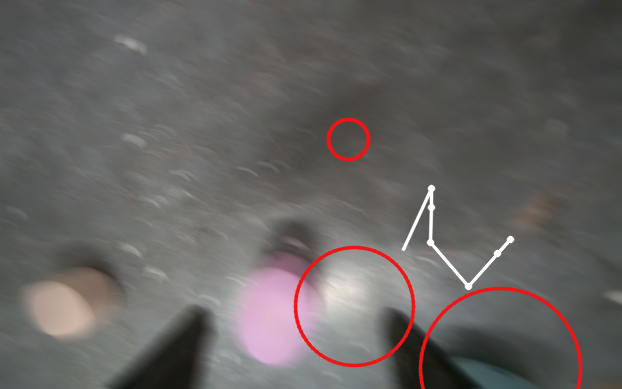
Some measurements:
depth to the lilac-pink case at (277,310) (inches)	4.6
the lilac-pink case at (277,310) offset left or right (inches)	0.4 to the left
